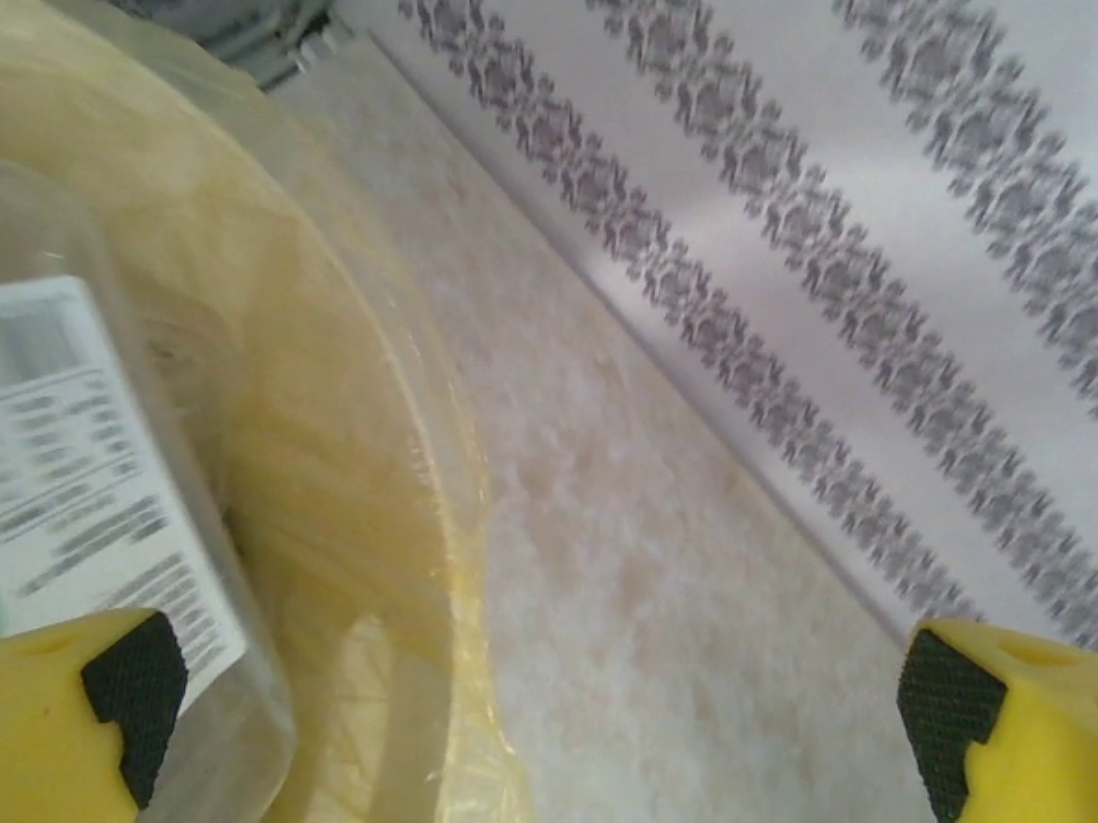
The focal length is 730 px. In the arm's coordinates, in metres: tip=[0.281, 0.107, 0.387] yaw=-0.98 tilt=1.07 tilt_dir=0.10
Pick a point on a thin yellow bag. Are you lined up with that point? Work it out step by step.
Thin yellow bag: pixel (357, 479)
Spot straight below the gripper: (37, 693)
Gap right in the picture ≈ 0.022 m
Gap up in the picture ≈ 0.051 m
Picture right, in the arm's axes = (cos(yaw), sin(yaw)) = (cos(-0.98), sin(-0.98)) = (0.557, -0.830)
Picture up, in the arm's axes = (-sin(yaw), cos(yaw)) = (0.830, 0.557)
Move = gap right × picture right + gap up × picture up = 0.022 × (0.557, -0.830) + 0.051 × (0.830, 0.557) = (0.055, 0.010) m
New position = tip + move = (0.281, 0.107) + (0.055, 0.010) = (0.336, 0.117) m
Length of the move = √(0.055² + 0.010²) = 0.056 m
Lined up (within 0.02 m)? 0.056 ≥ 0.02, so no
